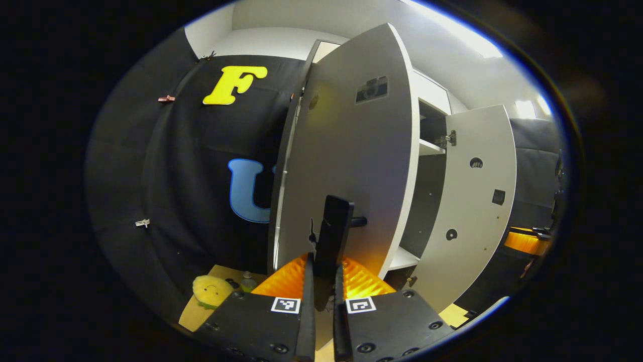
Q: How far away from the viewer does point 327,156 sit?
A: Looks like 20.3 centimeters.
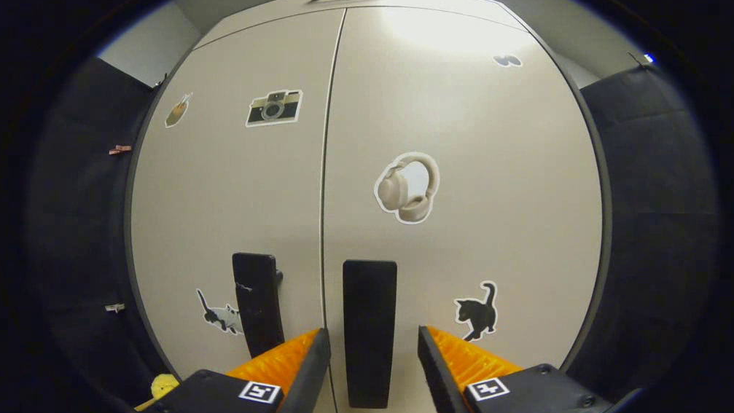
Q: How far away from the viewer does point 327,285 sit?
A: Looks like 15.8 centimeters.
